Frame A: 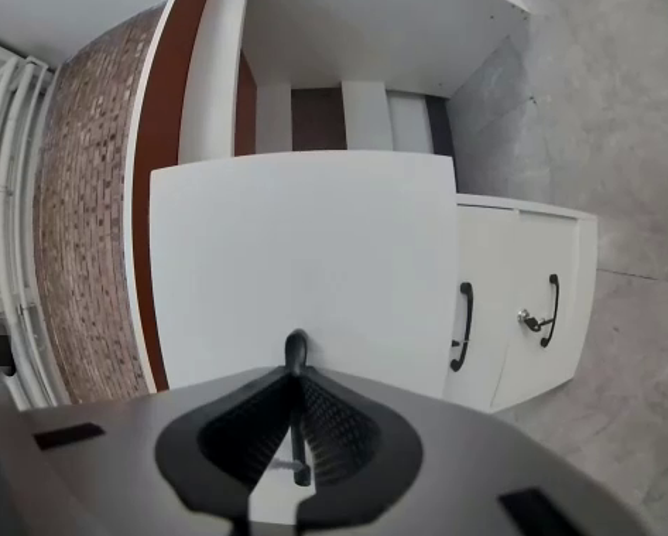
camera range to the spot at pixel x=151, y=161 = 7in
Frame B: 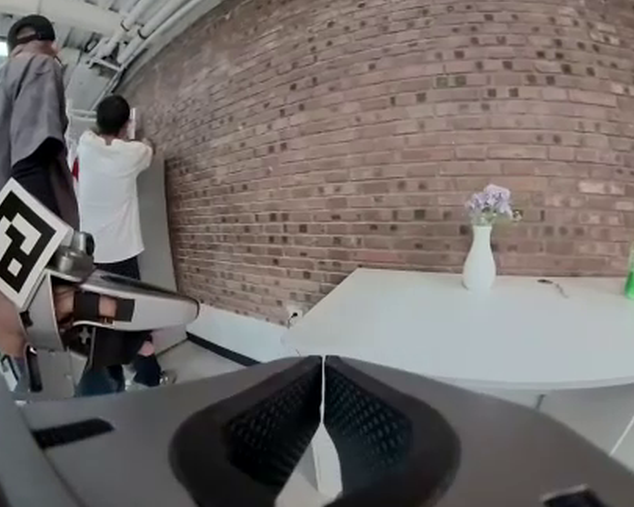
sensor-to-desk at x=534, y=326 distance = 16in
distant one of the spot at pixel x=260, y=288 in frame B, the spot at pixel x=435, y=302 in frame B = The spot at pixel x=260, y=288 in frame B
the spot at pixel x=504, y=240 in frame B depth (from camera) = 30in
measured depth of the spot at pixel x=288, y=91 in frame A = 24in
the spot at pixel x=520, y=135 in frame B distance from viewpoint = 25in
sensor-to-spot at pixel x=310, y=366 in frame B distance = 4in
